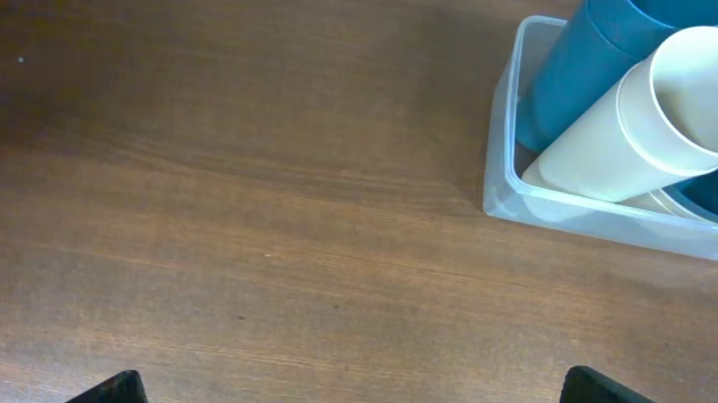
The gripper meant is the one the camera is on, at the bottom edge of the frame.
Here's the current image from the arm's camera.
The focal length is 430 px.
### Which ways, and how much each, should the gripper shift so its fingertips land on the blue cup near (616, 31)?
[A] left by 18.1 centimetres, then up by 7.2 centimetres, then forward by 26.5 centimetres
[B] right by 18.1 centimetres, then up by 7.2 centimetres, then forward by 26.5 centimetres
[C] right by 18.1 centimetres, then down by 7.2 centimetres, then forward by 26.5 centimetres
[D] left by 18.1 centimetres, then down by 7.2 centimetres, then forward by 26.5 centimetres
[B]

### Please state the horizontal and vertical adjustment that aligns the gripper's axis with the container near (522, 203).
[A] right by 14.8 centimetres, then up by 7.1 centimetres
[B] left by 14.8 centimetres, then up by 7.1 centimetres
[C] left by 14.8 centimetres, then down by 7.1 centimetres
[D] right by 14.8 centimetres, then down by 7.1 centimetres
[D]

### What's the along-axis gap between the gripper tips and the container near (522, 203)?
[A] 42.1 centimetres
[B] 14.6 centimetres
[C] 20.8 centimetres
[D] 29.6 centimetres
[D]

